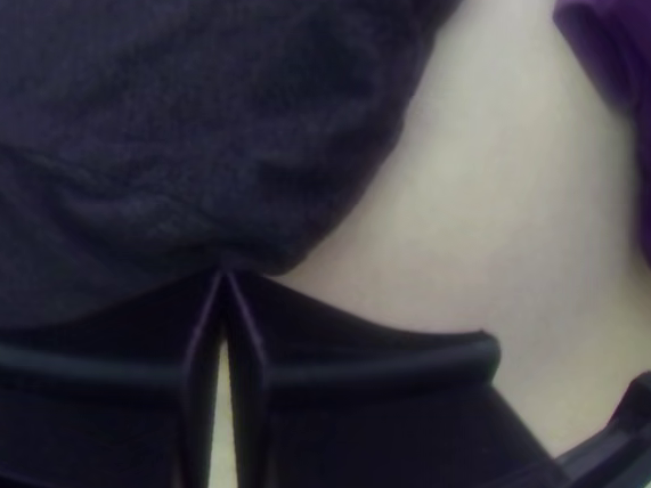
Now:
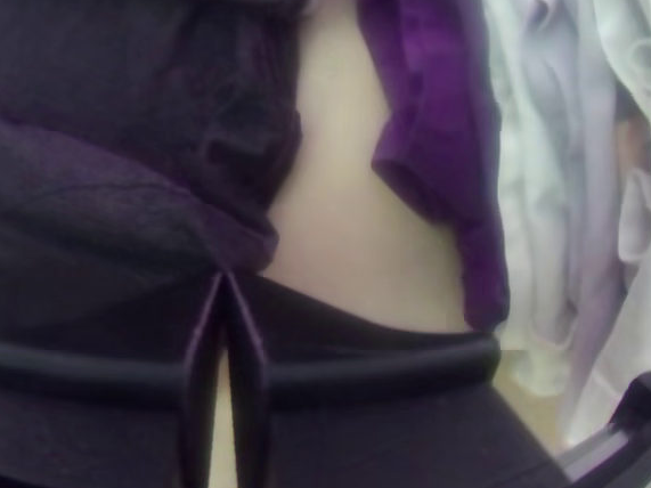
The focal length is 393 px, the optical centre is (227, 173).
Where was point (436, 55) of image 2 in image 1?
out of view
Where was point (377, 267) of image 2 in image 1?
[557, 157]
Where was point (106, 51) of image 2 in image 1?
out of view
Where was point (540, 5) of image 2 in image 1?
out of view
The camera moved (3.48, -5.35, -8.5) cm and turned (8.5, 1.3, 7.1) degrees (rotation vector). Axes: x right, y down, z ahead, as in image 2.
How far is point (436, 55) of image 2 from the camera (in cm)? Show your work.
In image 1: out of view, so can't triangulate
Estimated depth: about 14.5 cm
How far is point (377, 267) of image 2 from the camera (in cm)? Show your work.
In image 1: (557, 157)
Lens distortion: too large to triangulate
Estimated depth: about 19.0 cm
